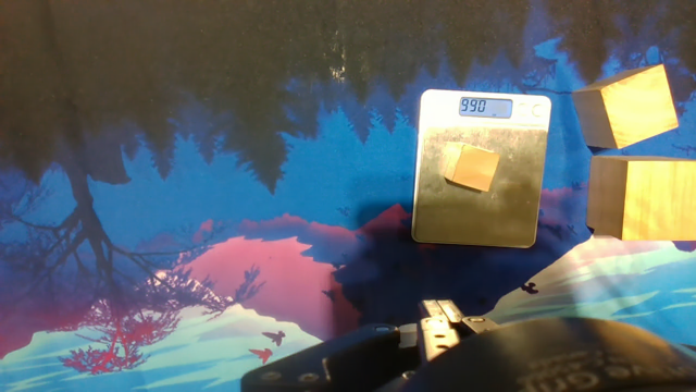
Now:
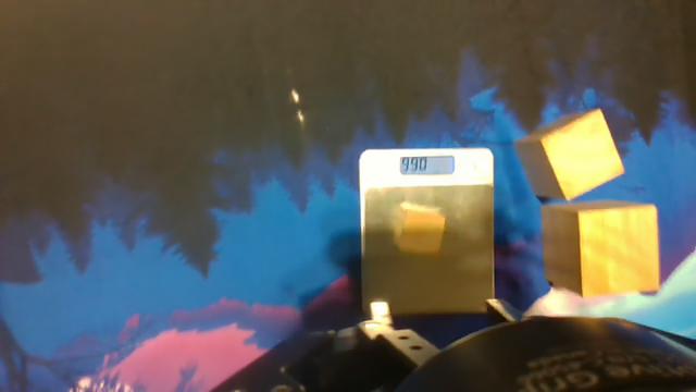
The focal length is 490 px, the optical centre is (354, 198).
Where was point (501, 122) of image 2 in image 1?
[563, 72]
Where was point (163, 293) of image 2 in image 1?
[234, 204]
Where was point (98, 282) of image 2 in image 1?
[178, 188]
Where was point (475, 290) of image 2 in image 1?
[518, 229]
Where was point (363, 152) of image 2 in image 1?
[425, 91]
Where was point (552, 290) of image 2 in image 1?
[593, 236]
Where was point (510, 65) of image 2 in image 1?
[578, 16]
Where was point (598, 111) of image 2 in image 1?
[661, 66]
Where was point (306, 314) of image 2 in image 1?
[358, 235]
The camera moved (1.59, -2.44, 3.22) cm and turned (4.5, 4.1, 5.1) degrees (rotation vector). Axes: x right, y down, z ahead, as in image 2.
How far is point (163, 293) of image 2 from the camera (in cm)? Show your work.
Match in image 1: (234, 204)
Lens distortion: small
Corrected for the turn = (234, 204) rotated by (-4.5, -4.1, -5.1) degrees = (198, 256)
Disparity in y = 256 - 293 = -37 px
Pixels from centre = 256 - 198 = 58 px
Depth = (focal length · move down - pixels from centre · move ahead) / disparity = (490 · (-2.44) - 58 · 3.22) / (-37) = (-1195.6 - 186.76) / (-37) = -1382.36 / (-37) = 37.4 cm
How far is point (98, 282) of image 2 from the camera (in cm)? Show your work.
Match in image 1: (178, 188)
Lens distortion: small
Corrected for the turn = (178, 188) rotated by (-4.5, -4.1, -5.1) degrees = (138, 245)
Disparity in x = 138 - 98 = 40 px
Pixels from centre = 138 - 354 = -216 px
Depth = (focal length · move right - pixels from centre · move ahead) / disparity = (490 · 1.59 - (-216) · 3.22) / 40 = (779.1 - (-695.52)) / 40 = 1474.62 / 40 = 36.9 cm
